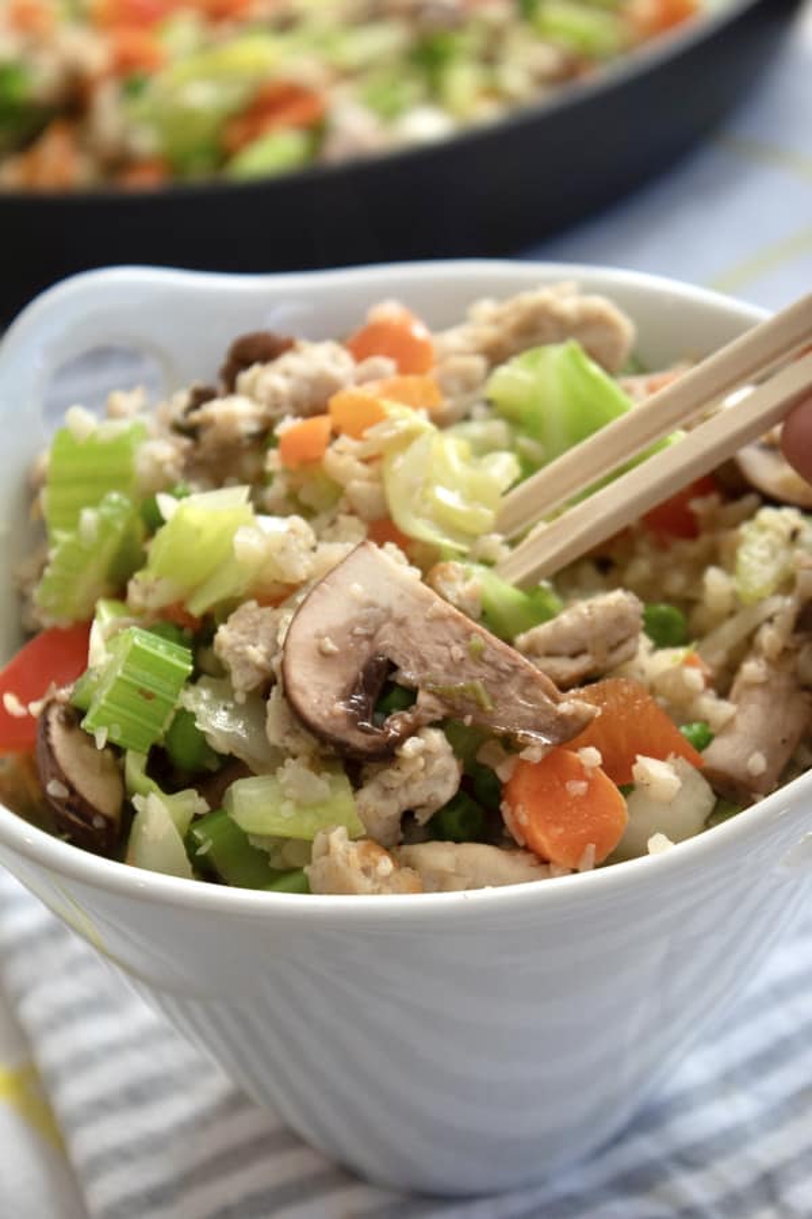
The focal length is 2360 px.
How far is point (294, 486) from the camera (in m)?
0.361
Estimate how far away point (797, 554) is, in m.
0.351
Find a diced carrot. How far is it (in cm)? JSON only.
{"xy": [629, 728], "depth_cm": 32.8}
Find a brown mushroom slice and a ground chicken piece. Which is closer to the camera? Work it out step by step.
Brown mushroom slice: pixel (424, 658), depth ~ 32.0 cm
Ground chicken piece: pixel (542, 327), depth ~ 38.2 cm
Comparison: 32.0 < 38.2
Closer: brown mushroom slice
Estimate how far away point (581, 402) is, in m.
0.371
